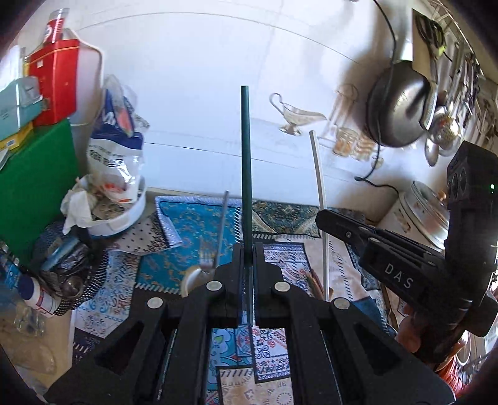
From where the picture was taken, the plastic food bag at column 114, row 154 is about 26.2 centimetres away.
